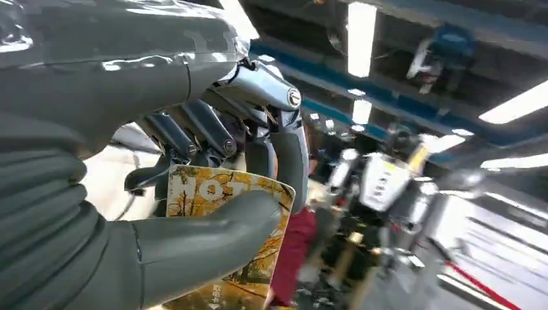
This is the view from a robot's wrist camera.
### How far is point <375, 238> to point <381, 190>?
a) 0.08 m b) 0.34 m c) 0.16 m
b)

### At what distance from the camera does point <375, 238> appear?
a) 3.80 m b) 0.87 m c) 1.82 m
c)

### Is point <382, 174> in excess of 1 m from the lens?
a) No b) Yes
b)

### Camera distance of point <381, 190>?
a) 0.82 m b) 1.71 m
b)

